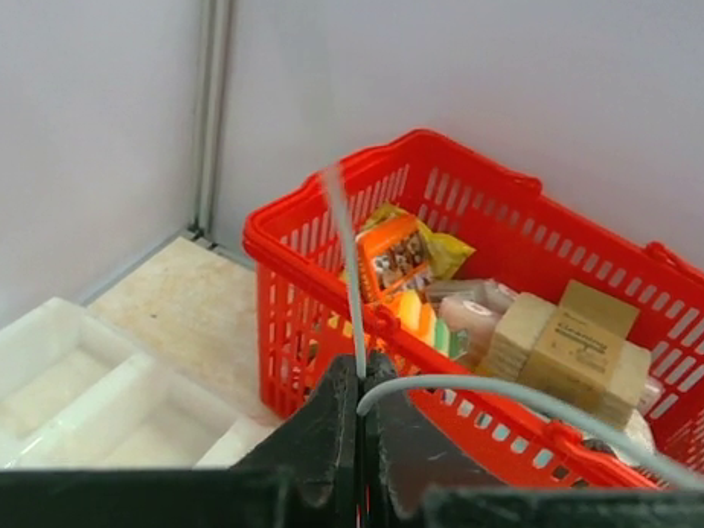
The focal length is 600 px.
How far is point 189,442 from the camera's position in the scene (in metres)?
0.588

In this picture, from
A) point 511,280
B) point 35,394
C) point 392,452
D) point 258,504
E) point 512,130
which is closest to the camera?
point 258,504

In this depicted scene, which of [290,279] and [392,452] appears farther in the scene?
[290,279]

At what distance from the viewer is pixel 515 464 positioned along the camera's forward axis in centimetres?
44.2

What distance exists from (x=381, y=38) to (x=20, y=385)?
0.526 metres

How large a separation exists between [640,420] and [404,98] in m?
0.433

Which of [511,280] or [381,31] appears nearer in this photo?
[381,31]

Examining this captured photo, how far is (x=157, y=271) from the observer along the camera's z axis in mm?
775

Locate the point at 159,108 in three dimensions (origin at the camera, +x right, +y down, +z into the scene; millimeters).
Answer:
(-227, -182, 710)

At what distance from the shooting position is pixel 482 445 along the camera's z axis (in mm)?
454

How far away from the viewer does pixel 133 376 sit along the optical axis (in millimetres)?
544

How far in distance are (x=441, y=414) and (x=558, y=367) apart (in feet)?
0.549

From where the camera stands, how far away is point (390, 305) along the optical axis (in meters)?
0.631

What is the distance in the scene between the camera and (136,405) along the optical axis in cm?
56.4

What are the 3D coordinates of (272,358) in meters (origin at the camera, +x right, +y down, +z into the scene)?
(-0.078, 0.092, 0.579)

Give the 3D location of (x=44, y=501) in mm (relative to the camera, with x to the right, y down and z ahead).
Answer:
(-17, 13, 33)

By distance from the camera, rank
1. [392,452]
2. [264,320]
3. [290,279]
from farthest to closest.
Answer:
[264,320] > [290,279] > [392,452]

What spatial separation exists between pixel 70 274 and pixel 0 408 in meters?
0.171

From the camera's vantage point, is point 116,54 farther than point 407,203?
No

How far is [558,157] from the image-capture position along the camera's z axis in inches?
25.65

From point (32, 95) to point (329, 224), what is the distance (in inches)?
11.49

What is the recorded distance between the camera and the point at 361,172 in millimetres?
610

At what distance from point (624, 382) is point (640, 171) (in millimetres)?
223
